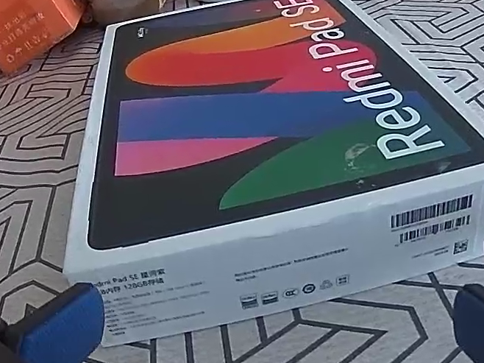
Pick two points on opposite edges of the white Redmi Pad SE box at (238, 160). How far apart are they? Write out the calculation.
Real size ≈ 17.3 cm
Edge pixels: (75, 193), (474, 113)
Size in the image = √((474 - 75)² + (193 - 113)²) = 407 px
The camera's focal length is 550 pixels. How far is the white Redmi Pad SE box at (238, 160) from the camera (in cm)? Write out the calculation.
Depth = focal length × real size / size in the image = 550 × 17.3 / 407 = 23.4 cm
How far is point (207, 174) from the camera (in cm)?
21.7
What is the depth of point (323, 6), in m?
0.36
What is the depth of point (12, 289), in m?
0.23
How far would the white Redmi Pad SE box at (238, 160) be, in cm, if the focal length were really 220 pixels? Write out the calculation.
Depth = focal length × real size / size in the image = 220 × 17.3 / 407 = 9.4 cm
